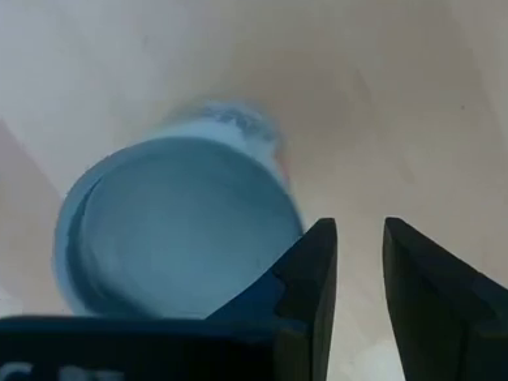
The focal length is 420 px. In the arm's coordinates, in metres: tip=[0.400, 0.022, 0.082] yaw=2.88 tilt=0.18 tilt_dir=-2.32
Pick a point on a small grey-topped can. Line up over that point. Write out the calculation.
Small grey-topped can: pixel (179, 223)
Spot straight below the gripper: (324, 167)
Error right in the picture: about -0.048 m
Error up in the picture: about 0.001 m
Picture right, in the arm's axes = (cos(yaw), sin(yaw)) = (cos(2.88), sin(2.88)) = (-0.966, 0.259)
Picture up, in the arm's axes = (-sin(yaw), cos(yaw)) = (-0.259, -0.966)
Move = error right * picture right + error up * picture up = -0.048 * (-0.966, 0.259) + 0.001 * (-0.259, -0.966) = (0.046, -0.013) m
New position = tip + move = (0.400, 0.022) + (0.046, -0.013) = (0.446, 0.009) m
Length of the move = sqrt(0.046^2 + (-0.013)^2) = 0.048 m
Lined up to begin with (within 0.02 m)? 0.048 >= 0.02, so no
